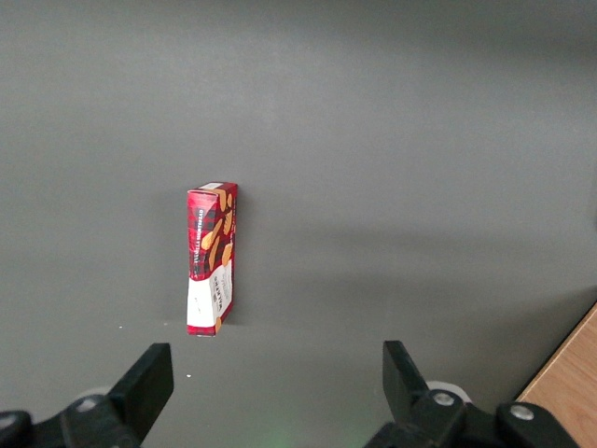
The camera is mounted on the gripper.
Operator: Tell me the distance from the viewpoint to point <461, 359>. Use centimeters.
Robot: roughly 61.2 centimeters
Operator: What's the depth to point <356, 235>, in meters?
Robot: roughly 0.553 meters
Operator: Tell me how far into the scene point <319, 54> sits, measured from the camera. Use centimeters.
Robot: roughly 48.7 centimeters
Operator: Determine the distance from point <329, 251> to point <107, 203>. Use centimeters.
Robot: roughly 34.1 centimeters
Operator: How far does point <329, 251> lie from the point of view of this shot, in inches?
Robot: roughly 22.0 inches
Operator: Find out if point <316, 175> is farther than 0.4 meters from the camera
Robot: yes
